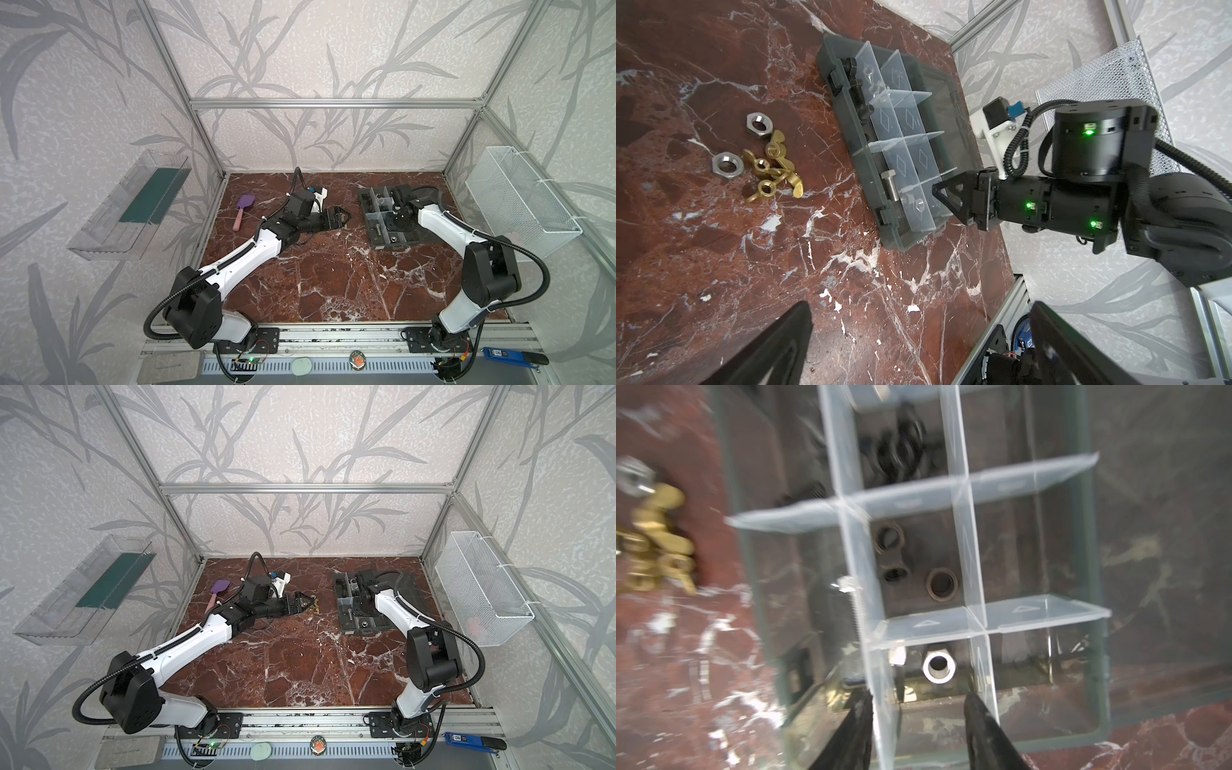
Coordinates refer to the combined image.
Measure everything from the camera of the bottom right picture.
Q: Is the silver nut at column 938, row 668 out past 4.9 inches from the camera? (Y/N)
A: Y.
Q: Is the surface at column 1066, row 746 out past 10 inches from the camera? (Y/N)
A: N.
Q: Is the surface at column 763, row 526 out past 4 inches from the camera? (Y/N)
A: Y.
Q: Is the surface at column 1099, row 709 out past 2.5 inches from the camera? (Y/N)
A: Y.
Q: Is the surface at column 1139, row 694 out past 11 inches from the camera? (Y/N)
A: N.
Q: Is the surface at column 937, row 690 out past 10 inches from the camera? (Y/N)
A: N.
